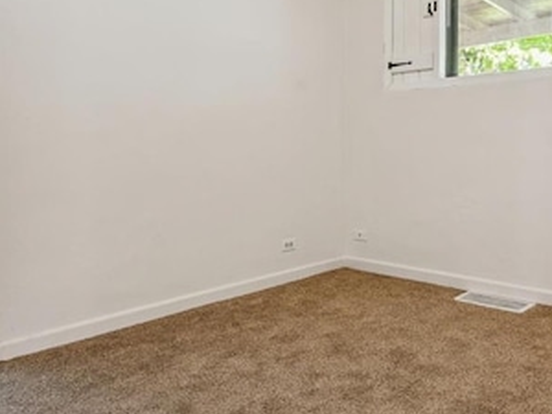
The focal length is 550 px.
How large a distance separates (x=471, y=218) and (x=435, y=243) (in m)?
0.34

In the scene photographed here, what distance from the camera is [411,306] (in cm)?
331

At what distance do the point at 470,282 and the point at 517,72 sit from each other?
1377 mm

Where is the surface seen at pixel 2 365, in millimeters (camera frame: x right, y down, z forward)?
(-1206, 685, 2558)

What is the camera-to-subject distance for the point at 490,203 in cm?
347

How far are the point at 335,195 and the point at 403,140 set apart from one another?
0.70 m

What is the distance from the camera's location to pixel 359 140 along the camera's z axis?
415 centimetres

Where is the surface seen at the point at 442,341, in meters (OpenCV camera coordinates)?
(0.82, 0.64, 2.74)

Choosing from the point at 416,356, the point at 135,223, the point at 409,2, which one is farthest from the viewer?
the point at 409,2

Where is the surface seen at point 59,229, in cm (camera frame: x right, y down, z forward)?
(-106, 10, 276)

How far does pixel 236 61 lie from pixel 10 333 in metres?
1.97

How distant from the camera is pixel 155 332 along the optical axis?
9.71 feet

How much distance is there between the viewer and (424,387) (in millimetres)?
2250

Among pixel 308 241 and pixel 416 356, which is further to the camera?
pixel 308 241

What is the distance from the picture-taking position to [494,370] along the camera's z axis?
2387 millimetres

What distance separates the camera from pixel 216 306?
11.1ft

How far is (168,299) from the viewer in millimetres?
3245

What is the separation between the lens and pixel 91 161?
2.84 m

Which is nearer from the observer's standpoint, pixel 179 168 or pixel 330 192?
pixel 179 168

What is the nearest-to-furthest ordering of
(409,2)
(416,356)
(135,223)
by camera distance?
(416,356) < (135,223) < (409,2)

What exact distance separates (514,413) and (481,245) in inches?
65.8

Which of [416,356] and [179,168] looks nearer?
[416,356]

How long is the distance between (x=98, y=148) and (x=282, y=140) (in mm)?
1368
